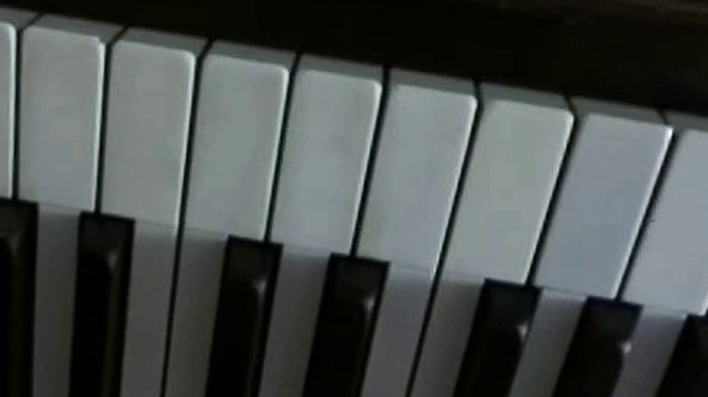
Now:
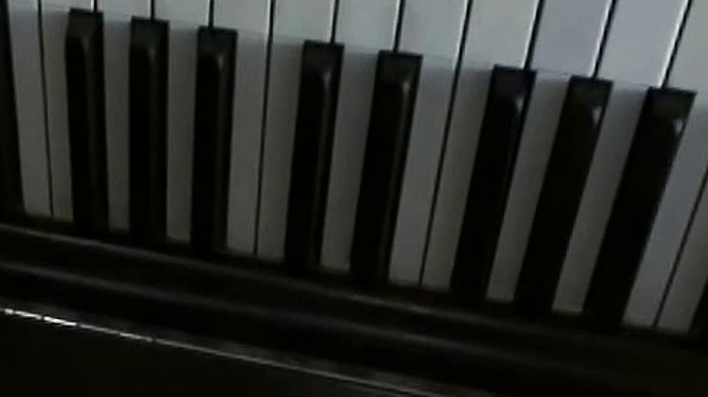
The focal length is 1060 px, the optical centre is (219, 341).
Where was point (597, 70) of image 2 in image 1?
[622, 289]
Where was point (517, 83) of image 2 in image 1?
[516, 302]
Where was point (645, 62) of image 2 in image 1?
[686, 283]
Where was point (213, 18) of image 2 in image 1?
[101, 201]
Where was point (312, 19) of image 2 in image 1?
[240, 209]
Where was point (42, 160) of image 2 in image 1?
out of view
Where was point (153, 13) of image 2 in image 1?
[17, 191]
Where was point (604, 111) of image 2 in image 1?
[629, 343]
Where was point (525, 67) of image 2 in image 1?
[527, 282]
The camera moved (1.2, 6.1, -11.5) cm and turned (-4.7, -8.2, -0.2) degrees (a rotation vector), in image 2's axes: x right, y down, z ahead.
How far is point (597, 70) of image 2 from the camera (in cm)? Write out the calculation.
Match in image 1: (622, 289)
Lens distortion: small
Corrected for the turn = (622, 289) rotated by (4.7, 8.2, 0.2) degrees = (811, 196)
Parallax in x = 811 - 597 = 214 px
Pixels from centre = 811 - 219 = 592 px
Depth = (focal length * move right - pixels from centre * move ahead) / parallax = (1060 * 1.2 - 592 * (-11.5)) / 214 = (1272 - (-6808)) / 214 = 8080 / 214 = 37.8 cm
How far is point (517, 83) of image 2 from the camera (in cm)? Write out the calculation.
Match in image 1: (516, 302)
Lens distortion: small
Corrected for the turn = (516, 302) rotated by (4.7, 8.2, 0.2) degrees = (691, 211)
Parallax in x = 691 - 517 = 174 px
Pixels from centre = 691 - 219 = 472 px
Depth = (focal length * move right - pixels from centre * move ahead) / parallax = (1060 * 1.2 - 472 * (-11.5)) / 174 = (1272 - (-5428)) / 174 = 6700 / 174 = 38.5 cm
